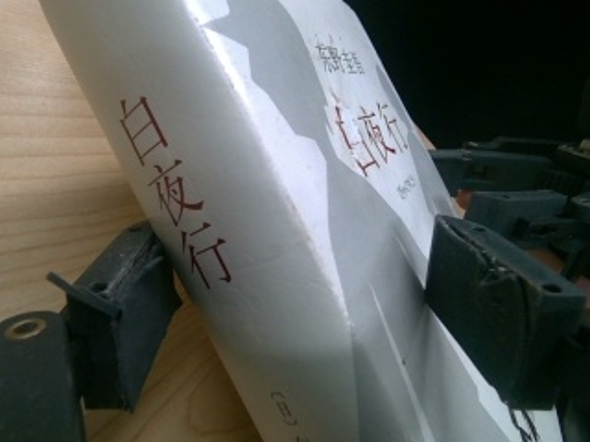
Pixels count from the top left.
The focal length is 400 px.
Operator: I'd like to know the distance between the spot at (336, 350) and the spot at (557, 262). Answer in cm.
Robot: Approx. 16.6 cm
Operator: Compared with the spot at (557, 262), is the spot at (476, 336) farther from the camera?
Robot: No
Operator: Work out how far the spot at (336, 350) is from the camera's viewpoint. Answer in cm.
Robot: Approx. 7.4 cm
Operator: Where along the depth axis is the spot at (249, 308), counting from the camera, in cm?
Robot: Approx. 7.6 cm
